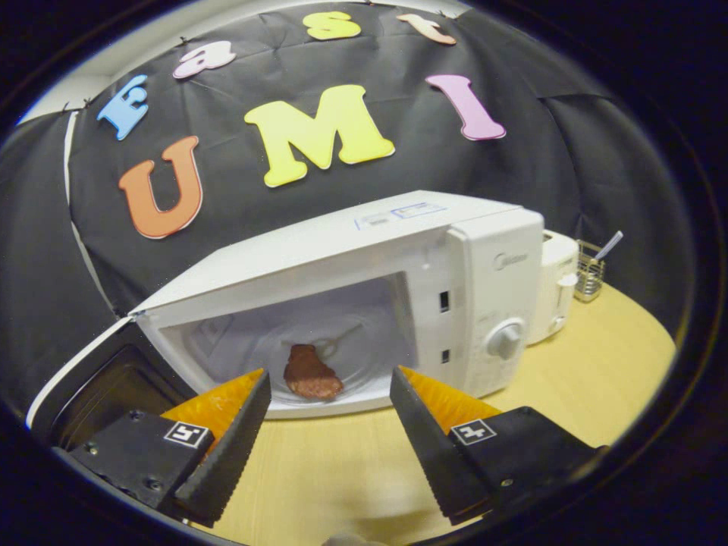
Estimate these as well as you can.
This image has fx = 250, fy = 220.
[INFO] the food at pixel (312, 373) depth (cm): 28.4
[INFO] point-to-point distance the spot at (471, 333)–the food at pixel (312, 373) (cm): 20.6
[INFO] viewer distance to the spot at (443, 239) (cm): 16.6
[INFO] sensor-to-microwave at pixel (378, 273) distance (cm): 16.9
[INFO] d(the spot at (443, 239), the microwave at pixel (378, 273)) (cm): 5.4
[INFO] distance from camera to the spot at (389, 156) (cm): 56.8
